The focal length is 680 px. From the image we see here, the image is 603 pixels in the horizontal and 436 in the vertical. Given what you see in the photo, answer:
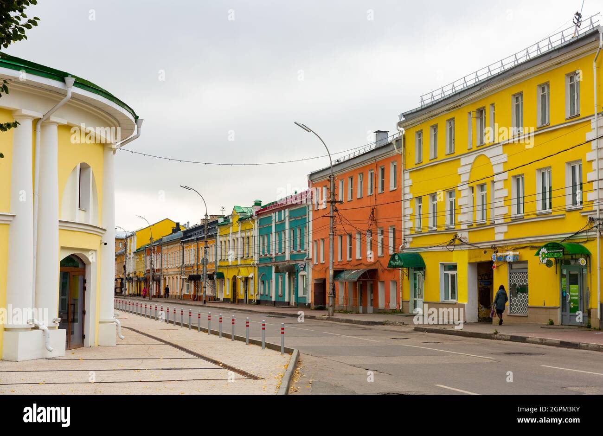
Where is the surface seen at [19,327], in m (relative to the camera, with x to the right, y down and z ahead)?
(-6.41, 2.49, 15.43)

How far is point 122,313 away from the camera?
151 ft

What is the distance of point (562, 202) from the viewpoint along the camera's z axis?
25.8 meters

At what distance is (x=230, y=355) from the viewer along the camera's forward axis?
677 inches

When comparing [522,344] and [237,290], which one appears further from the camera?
[237,290]

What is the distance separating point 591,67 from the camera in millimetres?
24469

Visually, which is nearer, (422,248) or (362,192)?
(422,248)

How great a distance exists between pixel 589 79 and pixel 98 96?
1733 cm

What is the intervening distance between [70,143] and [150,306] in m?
20.4

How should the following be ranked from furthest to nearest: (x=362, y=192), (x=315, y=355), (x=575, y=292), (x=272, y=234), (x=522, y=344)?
(x=272, y=234), (x=362, y=192), (x=575, y=292), (x=522, y=344), (x=315, y=355)

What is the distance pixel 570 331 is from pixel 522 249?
17.3 ft

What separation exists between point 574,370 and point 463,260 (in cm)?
1841

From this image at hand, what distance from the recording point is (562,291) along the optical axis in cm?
2572

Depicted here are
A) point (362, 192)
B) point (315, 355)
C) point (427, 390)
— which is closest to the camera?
point (427, 390)

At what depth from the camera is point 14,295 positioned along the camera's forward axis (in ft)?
50.8

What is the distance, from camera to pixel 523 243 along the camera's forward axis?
27984 millimetres

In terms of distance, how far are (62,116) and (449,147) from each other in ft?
70.9

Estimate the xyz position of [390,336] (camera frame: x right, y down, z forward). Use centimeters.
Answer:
(321, 428, 2441)

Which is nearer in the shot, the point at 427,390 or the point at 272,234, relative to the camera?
the point at 427,390

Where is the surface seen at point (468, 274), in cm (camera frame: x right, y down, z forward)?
(782, 266, 3173)

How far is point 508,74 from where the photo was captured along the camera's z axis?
28828 mm

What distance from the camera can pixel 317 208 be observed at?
50469 millimetres
